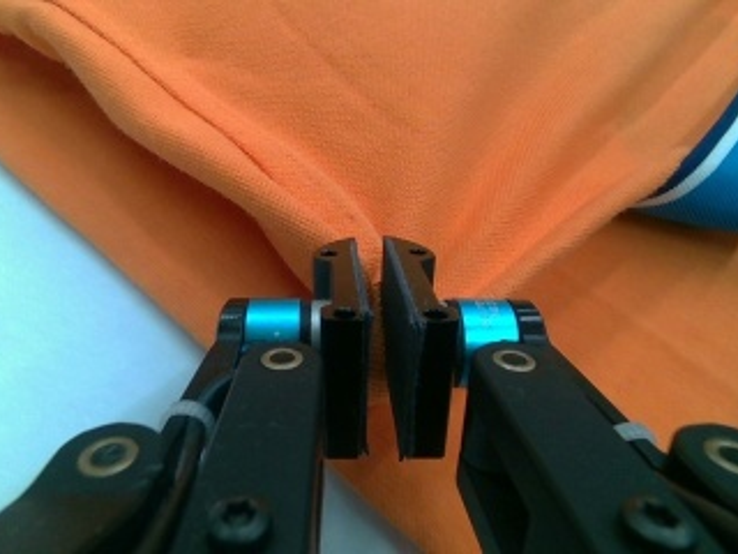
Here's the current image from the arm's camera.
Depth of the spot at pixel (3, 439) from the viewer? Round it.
0.10 meters.
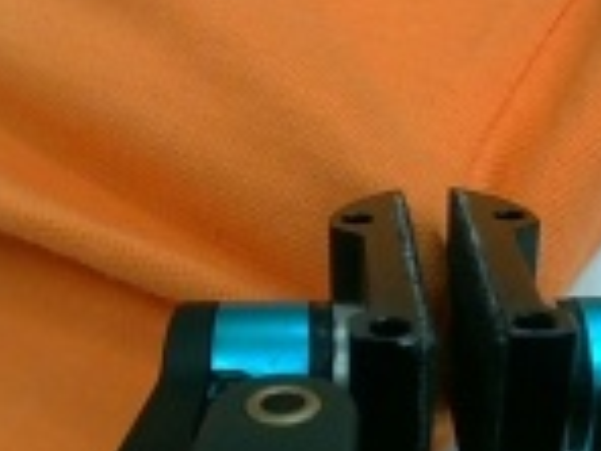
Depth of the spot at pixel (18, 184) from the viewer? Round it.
0.16 meters.
